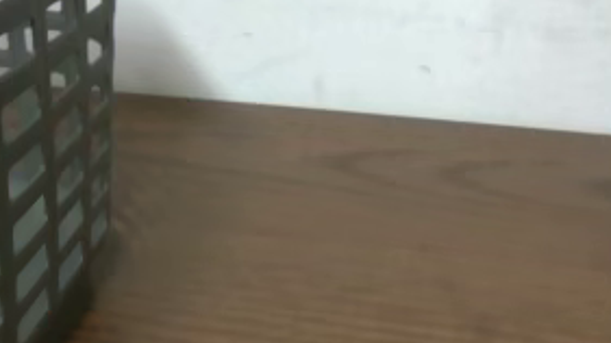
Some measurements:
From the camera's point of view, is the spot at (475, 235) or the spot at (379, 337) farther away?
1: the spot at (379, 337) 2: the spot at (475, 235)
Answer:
2
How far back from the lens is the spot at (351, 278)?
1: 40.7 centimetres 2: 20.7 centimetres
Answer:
1
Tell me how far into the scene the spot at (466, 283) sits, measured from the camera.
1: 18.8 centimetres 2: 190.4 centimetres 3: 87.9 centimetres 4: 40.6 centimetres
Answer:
4
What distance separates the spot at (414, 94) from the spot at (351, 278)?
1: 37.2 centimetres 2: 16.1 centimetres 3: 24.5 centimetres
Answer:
3
